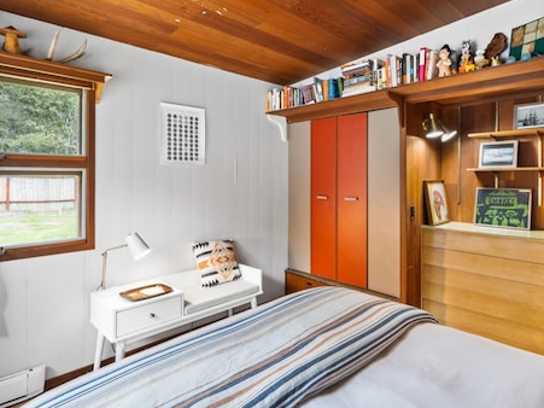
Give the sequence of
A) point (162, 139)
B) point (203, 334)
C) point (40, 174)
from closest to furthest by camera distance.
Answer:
point (203, 334)
point (40, 174)
point (162, 139)

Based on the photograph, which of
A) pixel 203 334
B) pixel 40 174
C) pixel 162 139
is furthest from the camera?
pixel 162 139

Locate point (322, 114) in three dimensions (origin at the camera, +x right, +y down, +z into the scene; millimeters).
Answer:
(453, -794, 2951)

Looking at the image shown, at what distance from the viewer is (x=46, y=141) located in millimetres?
2244

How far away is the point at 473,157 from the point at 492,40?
93cm

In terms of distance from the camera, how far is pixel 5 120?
2116 mm

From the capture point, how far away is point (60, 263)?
2287 mm

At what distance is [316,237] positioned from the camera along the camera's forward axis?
314 centimetres

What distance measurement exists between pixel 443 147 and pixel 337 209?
1031mm

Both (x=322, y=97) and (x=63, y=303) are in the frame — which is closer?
(x=63, y=303)

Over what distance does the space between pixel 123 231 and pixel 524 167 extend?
2877 millimetres

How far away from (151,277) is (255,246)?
3.17 feet

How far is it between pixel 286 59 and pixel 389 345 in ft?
7.41

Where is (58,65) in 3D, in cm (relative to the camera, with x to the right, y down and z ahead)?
(-123, -81, 204)

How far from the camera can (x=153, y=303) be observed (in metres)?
2.18

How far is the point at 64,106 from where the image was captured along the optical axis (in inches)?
91.5

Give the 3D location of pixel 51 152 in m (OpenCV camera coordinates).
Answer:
(-1.38, -0.33, 2.26)

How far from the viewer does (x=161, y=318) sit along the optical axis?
2210mm

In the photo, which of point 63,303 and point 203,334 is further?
point 63,303

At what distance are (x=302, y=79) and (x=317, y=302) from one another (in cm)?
232

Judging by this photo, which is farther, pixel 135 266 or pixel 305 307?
pixel 135 266

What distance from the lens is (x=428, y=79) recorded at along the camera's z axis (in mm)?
2159

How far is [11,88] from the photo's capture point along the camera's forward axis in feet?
7.01
